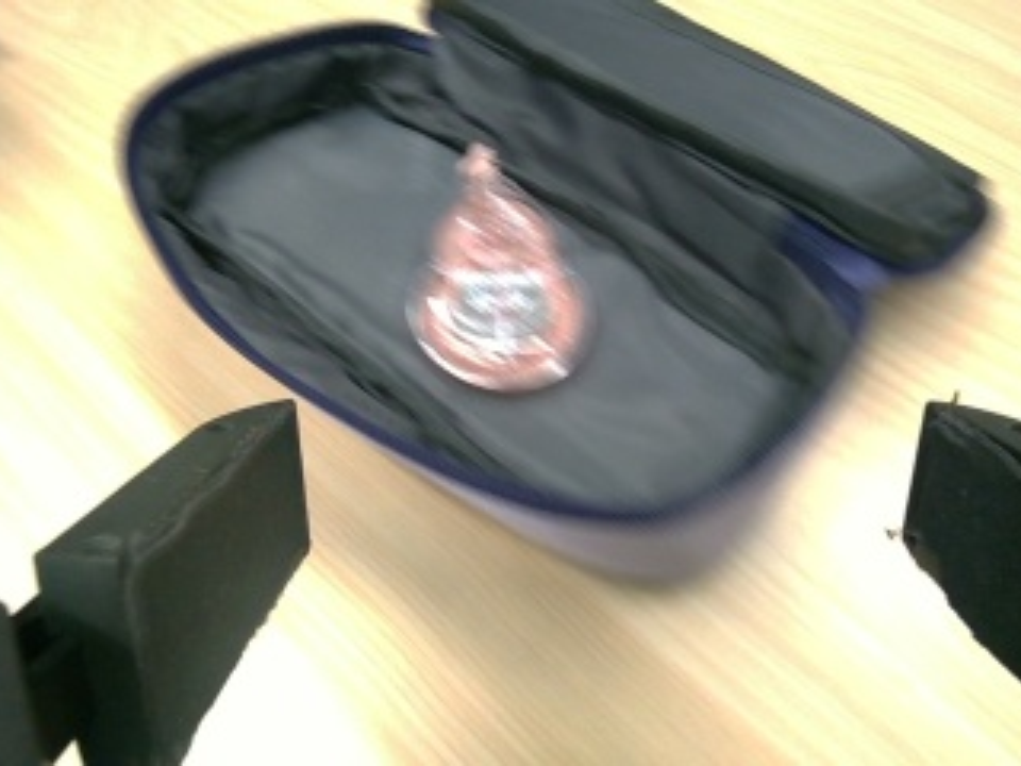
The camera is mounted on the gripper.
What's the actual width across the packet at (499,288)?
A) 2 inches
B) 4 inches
A
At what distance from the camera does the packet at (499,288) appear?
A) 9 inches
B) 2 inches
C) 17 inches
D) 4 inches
A
